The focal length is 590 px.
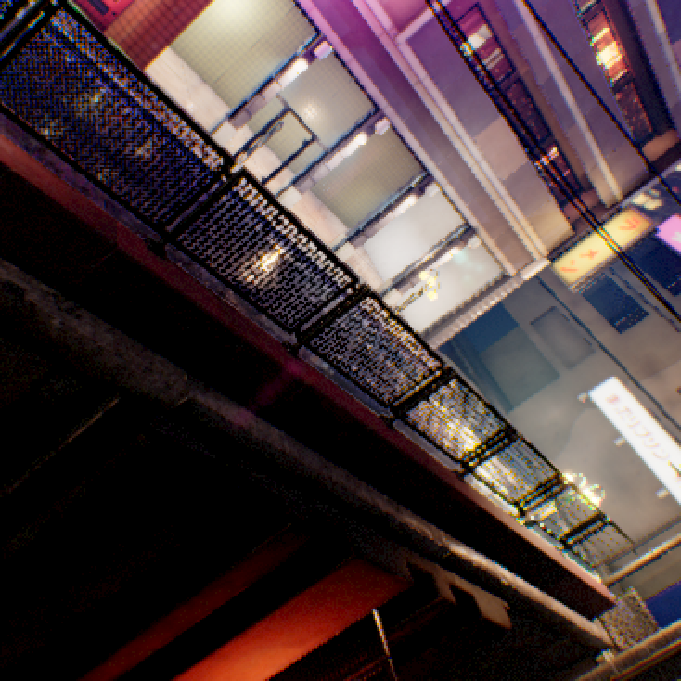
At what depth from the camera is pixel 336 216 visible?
27121 millimetres

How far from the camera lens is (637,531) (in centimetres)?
2558

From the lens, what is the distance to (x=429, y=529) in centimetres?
1025

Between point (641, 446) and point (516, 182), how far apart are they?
1402cm

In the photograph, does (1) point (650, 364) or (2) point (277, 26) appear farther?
(1) point (650, 364)

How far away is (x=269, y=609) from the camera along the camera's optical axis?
8.78 m

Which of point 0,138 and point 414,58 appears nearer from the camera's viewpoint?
point 0,138

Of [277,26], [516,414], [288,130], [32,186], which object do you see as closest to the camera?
[32,186]

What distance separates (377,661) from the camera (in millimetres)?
9761

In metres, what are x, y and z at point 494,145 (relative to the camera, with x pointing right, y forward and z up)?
(4.77, 18.00, 6.13)

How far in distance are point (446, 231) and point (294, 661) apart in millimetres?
18456

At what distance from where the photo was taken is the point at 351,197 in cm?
2667

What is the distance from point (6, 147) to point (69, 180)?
354 centimetres

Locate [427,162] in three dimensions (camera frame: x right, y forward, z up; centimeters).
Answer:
(269, 1797, 560)

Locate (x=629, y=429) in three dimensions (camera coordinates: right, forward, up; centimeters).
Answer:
(1262, 2727, -366)

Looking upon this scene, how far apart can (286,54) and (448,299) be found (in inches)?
448

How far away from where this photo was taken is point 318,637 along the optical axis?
31.9 feet

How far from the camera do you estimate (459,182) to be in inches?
741

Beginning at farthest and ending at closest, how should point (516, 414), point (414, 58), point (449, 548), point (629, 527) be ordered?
point (516, 414) → point (629, 527) → point (414, 58) → point (449, 548)

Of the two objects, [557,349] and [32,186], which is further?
[557,349]

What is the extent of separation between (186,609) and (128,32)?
1252cm

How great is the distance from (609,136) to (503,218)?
4.16 metres

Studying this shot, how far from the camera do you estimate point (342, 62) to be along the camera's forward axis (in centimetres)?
1545
